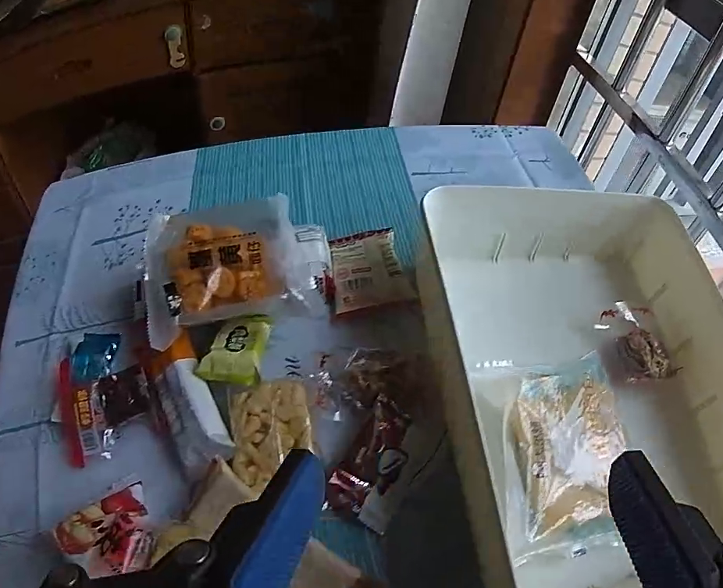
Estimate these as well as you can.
the surface at (228, 27) depth beyond the surface at (196, 351): 417 millimetres
greater camera distance (the surface at (81, 517), the surface at (176, 487)): the surface at (176, 487)
depth to the surface at (528, 423): 294 millimetres
depth to the surface at (163, 374): 332 millimetres
the surface at (105, 243) distance from lens: 437 millimetres
